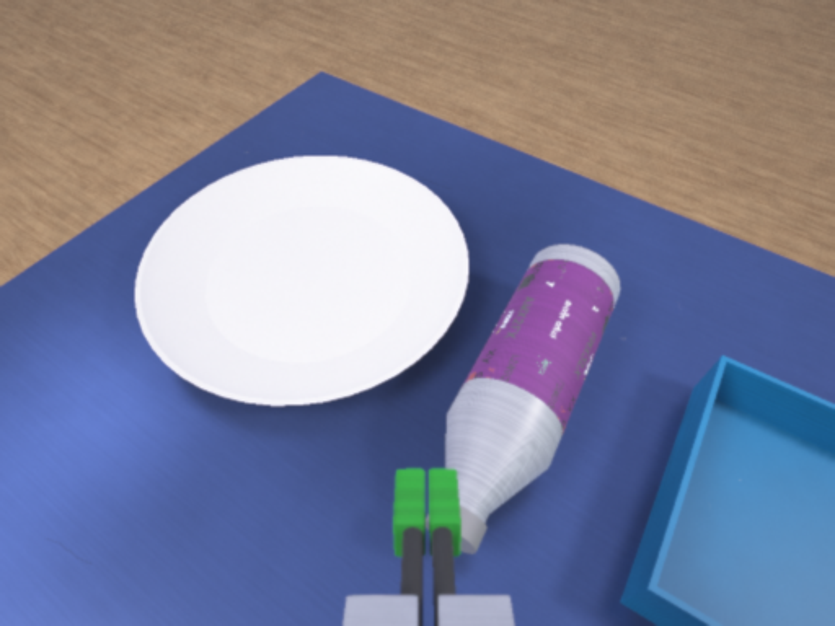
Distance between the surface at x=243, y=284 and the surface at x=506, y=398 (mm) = 228
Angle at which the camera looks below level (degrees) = 54
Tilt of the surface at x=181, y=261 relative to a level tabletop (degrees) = 25
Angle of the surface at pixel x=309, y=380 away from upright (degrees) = 64
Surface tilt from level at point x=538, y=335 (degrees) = 5
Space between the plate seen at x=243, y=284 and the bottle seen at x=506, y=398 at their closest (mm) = 30
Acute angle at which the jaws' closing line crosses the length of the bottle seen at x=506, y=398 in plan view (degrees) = 61
